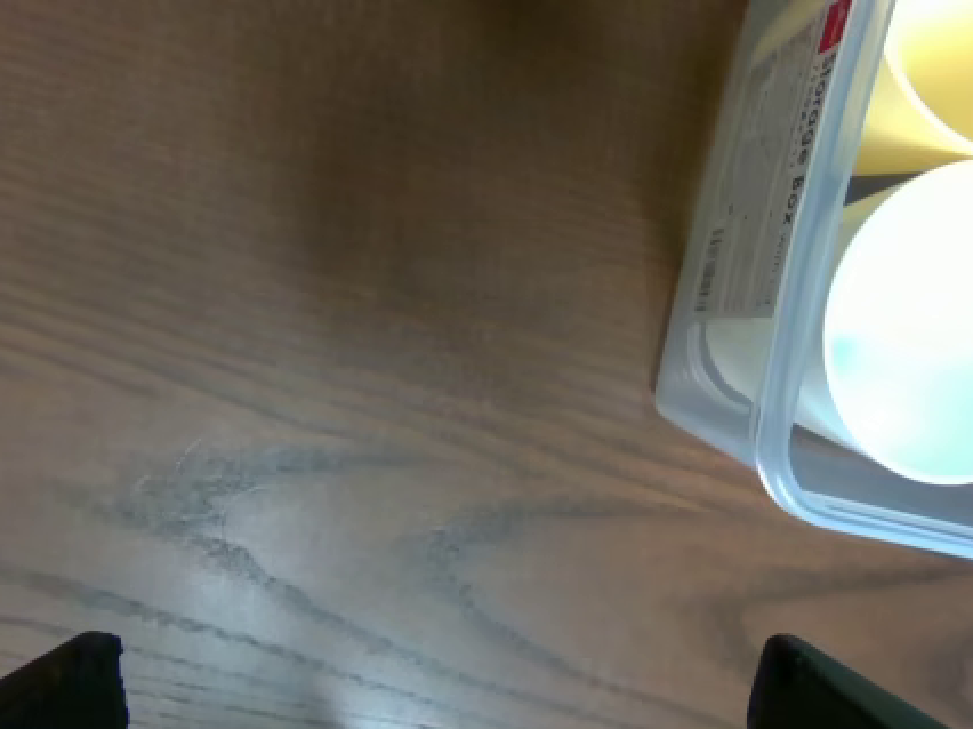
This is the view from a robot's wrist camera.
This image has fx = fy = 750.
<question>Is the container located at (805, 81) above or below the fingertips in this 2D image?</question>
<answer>The container located at (805, 81) appears above the fingertips in the 2D image.</answer>
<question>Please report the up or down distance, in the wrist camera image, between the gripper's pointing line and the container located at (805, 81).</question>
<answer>Looks like 6.7cm up.</answer>
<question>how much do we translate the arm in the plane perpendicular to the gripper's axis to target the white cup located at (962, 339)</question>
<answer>The offset is 13.5cm to the right and 0.9cm up.</answer>
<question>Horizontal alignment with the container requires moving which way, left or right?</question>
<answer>Right!</answer>
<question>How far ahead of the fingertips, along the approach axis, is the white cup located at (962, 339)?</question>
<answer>10.5cm in the pointing direction.</answer>
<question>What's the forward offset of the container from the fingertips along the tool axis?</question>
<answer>About 11.7cm, forward only.</answer>
